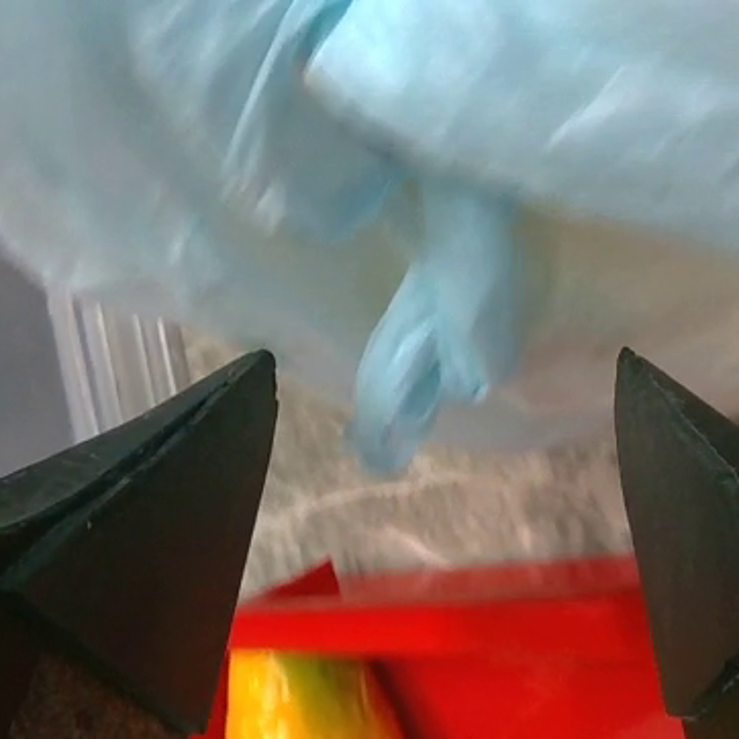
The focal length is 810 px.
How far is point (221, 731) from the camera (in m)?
0.307
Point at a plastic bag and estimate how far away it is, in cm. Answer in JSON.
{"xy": [229, 27], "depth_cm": 10.2}
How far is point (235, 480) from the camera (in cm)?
12.3
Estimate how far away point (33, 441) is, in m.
0.465
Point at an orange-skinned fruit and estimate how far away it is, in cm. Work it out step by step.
Location: (301, 711)
Opposite edges: (229, 709), (390, 709)
Size in the image = 390 − 229 = 161 px
Real size ≈ 6.1 cm
Distance from the camera = focal length × real size ÷ size in the image = 810 × 6.1 ÷ 161 = 30.7 cm
